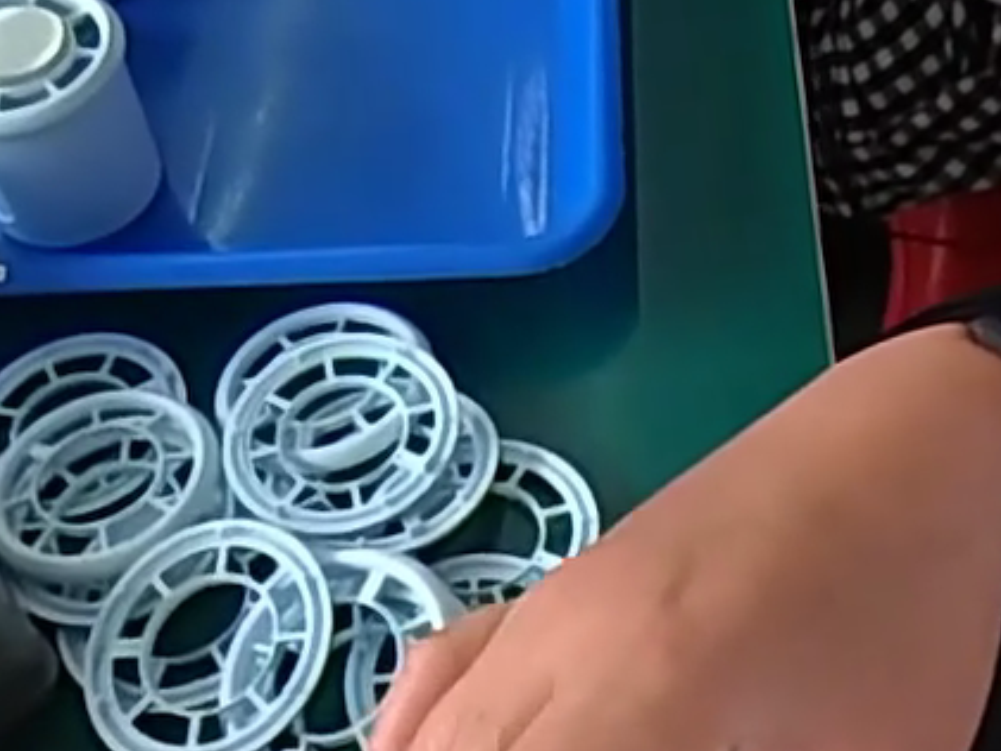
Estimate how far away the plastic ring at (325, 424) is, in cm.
36.6
